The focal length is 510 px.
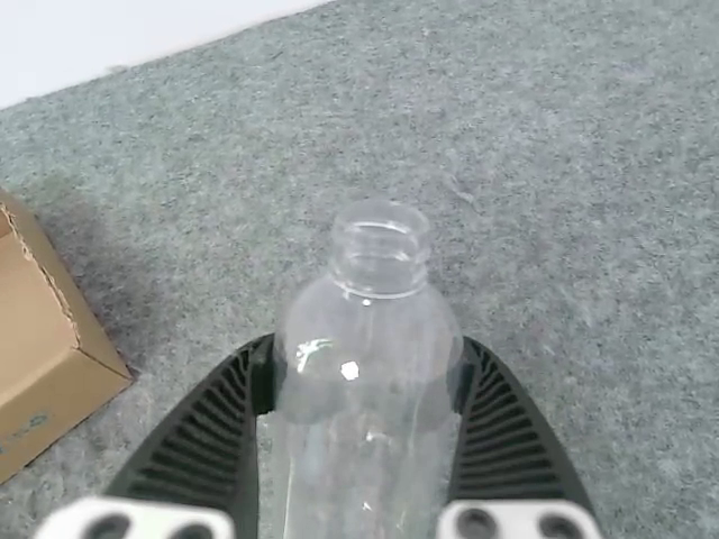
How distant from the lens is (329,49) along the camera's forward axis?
13.99 inches

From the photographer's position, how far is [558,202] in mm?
276

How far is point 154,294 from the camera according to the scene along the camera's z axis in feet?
0.943

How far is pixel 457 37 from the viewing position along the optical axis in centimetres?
34.3

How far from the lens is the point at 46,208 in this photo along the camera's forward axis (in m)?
0.329

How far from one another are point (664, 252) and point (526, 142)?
0.095 meters

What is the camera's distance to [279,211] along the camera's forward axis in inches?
11.80

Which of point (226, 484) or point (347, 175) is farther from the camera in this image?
point (347, 175)

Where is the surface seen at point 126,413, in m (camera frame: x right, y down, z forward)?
(-0.115, 0.074, 0.259)

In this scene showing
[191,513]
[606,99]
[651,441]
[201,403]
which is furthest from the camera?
[606,99]

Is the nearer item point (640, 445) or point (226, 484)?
point (226, 484)

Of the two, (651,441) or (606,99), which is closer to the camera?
(651,441)

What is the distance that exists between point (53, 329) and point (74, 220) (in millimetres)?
72

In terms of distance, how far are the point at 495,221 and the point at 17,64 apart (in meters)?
0.359

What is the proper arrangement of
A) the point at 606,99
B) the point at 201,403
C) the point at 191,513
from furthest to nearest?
the point at 606,99, the point at 201,403, the point at 191,513

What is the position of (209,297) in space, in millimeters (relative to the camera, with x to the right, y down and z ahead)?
(-80, 17, 281)

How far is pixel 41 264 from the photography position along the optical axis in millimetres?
246

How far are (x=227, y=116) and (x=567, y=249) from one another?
0.750 ft

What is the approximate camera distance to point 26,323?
29.4cm

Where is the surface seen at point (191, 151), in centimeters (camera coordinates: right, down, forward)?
(-10.6, -7.5, 33.2)

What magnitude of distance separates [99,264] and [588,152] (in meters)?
0.289

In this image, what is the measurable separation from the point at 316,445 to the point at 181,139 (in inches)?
10.27

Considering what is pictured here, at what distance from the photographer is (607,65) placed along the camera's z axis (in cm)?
31.4
